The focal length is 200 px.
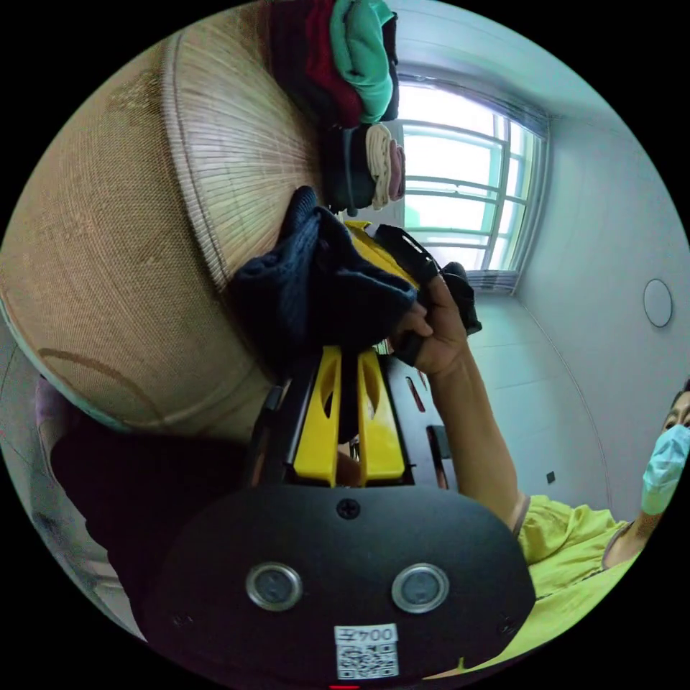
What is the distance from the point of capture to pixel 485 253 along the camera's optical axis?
2984 mm

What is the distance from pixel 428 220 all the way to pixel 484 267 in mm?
1476

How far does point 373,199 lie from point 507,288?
158.30 inches

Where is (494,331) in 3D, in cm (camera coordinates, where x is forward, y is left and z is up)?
(273.4, -233.2, 34.4)

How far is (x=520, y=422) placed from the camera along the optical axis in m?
1.833

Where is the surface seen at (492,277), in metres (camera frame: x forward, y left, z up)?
(3.102, -2.717, 1.422)

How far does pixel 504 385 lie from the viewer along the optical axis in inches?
85.62

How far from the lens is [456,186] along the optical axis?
2219mm

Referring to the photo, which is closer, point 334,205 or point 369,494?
point 369,494

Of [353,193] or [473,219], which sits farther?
[473,219]

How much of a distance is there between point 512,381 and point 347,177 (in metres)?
2.906

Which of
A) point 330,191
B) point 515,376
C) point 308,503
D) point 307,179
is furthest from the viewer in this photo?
point 515,376

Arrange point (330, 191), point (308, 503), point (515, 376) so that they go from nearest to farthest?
point (308, 503) → point (330, 191) → point (515, 376)

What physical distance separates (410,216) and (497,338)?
2.328 m

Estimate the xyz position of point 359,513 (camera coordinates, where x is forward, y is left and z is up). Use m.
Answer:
(0.045, -0.003, -0.043)

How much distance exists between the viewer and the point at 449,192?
2.309 metres

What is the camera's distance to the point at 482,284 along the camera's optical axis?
3211 millimetres

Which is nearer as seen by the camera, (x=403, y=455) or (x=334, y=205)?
(x=403, y=455)

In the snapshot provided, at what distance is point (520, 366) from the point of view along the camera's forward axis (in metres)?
2.278

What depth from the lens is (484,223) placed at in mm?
2593

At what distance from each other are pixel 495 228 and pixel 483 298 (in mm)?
1317

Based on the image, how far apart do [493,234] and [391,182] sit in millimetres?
3432

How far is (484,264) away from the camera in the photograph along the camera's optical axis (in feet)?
10.196
